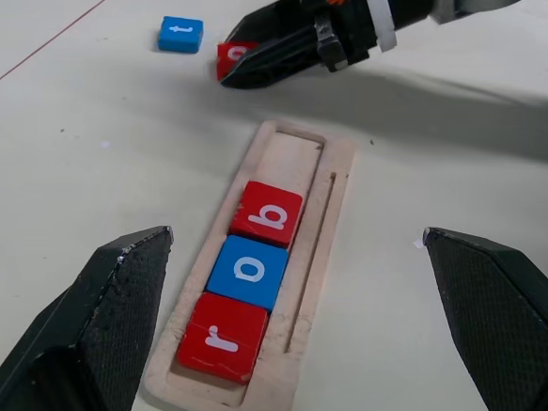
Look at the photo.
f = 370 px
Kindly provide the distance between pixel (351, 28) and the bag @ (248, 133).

Not in the image

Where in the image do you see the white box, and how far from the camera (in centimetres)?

No white box visible

